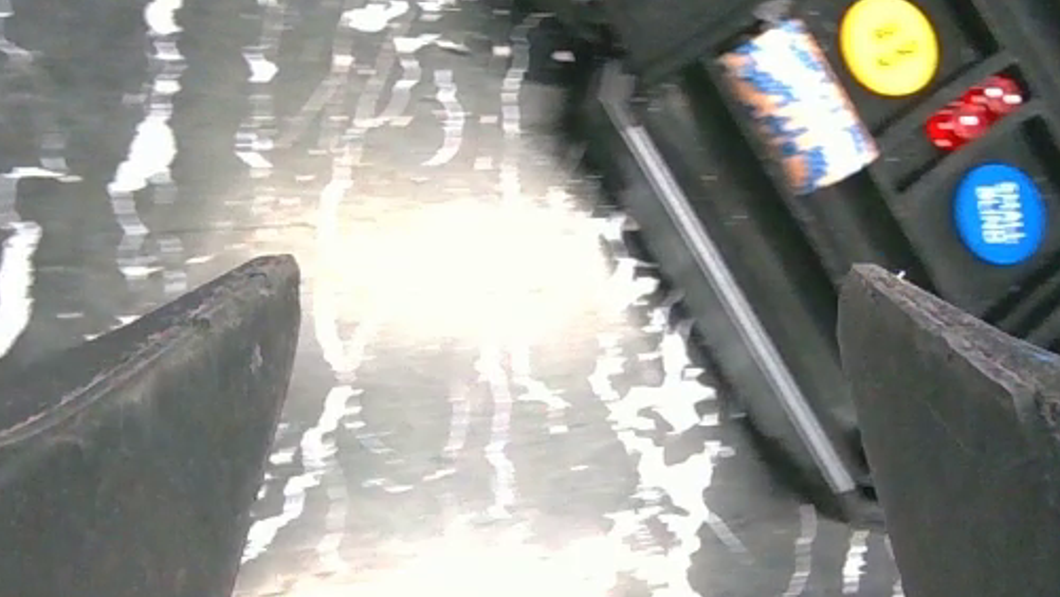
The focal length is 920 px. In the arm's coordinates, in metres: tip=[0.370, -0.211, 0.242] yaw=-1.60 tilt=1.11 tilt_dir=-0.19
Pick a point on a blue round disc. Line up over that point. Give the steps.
Blue round disc: at (997, 208)
Where the gripper would land: (394, 332)
Offset right in the picture ≈ 0.281 m
Offset up in the picture ≈ 0.062 m
Picture right, in the arm's axes = (cos(yaw), sin(yaw)) = (cos(-1.60), sin(-1.60)) = (-0.029, -1.000)
Picture up, in the arm's axes = (-sin(yaw), cos(yaw)) = (1.000, -0.029)
Move = offset right × picture right + offset up × picture up = 0.281 × (-0.029, -1.000) + 0.062 × (1.000, -0.029) = (0.054, -0.283) m
Target = tip + move = (0.370, -0.211) + (0.054, -0.283) = (0.424, -0.494) m
Length of the move = √(0.054² + (-0.283)²) = 0.288 m
Lined up already (within 0.02 m)? 0.288 ≥ 0.02, so no
